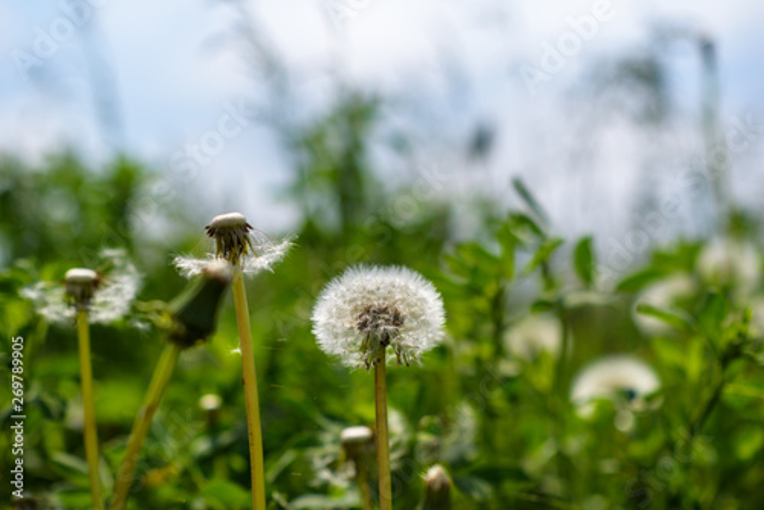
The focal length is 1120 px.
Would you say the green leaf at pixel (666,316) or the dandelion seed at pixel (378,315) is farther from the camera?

The green leaf

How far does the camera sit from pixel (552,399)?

~58.7 cm

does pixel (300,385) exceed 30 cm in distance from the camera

Yes

